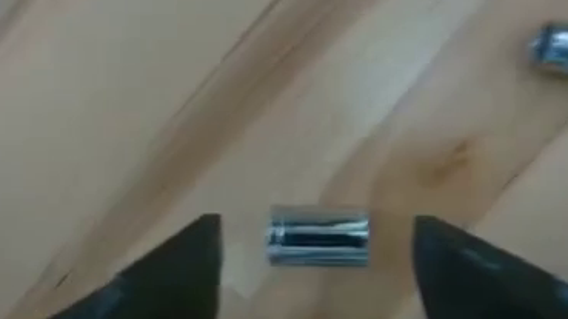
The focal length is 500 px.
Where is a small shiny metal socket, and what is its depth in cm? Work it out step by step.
Position in the image: (316, 235)
Endpoints: (267, 236), (368, 236)
Size in the image = 368 - 267 = 101 px
Physical size ≈ 2.8 cm
Distance = focal length * physical size / size in the image = 500 * 2.8 / 101 = 13.9 cm
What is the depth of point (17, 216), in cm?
14.8
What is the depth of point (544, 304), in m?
0.067
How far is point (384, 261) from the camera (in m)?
0.144
